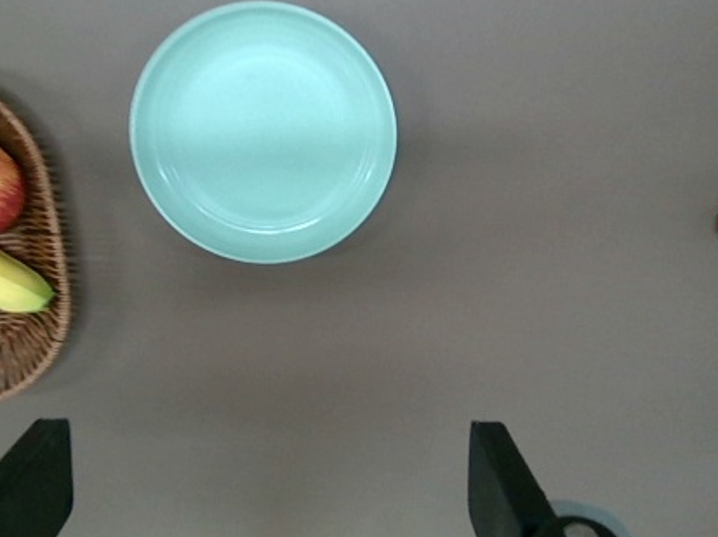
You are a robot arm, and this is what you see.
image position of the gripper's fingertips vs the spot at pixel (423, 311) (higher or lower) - Lower
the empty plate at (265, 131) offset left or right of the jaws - Left by 2.9 centimetres
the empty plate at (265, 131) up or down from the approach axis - Up
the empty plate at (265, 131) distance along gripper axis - 36.6 centimetres
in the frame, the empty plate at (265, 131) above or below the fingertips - Above
